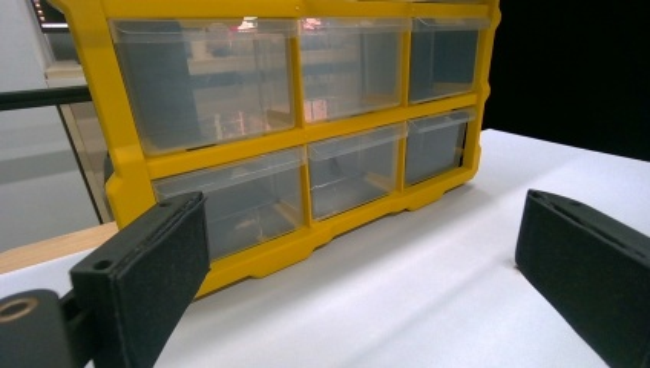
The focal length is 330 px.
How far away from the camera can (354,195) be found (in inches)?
13.57

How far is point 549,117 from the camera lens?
0.976 metres

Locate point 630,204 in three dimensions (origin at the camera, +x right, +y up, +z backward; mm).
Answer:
(354, -24, -380)

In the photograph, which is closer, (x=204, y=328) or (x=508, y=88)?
(x=204, y=328)

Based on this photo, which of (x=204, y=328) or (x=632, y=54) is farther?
(x=632, y=54)

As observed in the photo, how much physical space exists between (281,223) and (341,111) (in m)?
0.113

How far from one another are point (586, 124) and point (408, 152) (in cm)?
84.9

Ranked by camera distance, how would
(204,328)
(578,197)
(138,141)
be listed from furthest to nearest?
(578,197)
(204,328)
(138,141)

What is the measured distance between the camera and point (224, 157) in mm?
237

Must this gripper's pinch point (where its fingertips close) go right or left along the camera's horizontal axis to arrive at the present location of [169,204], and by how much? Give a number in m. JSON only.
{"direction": "left", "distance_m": 0.050}

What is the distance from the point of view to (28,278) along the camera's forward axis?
28.9cm

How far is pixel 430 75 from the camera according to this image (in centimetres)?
34.8

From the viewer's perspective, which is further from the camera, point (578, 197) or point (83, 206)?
point (83, 206)

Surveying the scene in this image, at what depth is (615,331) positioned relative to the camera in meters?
0.065

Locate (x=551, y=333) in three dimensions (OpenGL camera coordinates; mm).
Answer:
(153, -101, -222)

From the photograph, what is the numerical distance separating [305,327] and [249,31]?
0.682 feet

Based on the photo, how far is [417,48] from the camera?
0.324 metres

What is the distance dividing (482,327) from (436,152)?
219 millimetres

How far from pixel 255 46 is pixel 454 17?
217mm

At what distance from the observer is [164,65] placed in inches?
8.03

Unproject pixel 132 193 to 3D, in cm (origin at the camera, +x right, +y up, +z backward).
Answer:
(-11.8, -0.6, -20.4)

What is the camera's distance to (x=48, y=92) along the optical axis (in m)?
0.787

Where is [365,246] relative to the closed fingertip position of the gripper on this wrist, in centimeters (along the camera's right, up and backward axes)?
(3.0, -5.4, -21.2)

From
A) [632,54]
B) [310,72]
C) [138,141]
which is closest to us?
[138,141]

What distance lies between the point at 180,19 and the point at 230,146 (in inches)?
3.36

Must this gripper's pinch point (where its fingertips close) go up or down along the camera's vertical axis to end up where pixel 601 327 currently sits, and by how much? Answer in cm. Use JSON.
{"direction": "down", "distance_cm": 2.3}

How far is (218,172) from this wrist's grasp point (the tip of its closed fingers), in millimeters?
153
